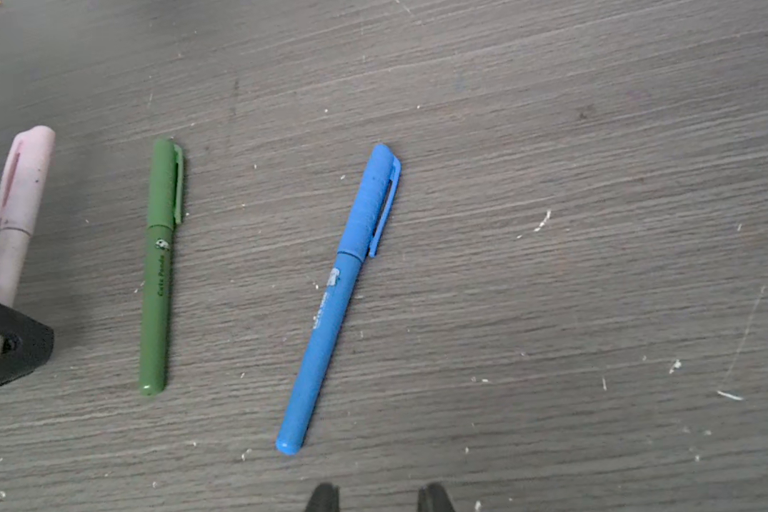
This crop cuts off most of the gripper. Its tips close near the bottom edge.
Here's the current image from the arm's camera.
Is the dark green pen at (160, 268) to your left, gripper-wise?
Yes
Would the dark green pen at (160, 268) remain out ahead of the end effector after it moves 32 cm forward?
No
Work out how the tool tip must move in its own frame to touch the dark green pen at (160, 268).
Left: 10.8 cm / down: 3.7 cm / forward: 14.9 cm
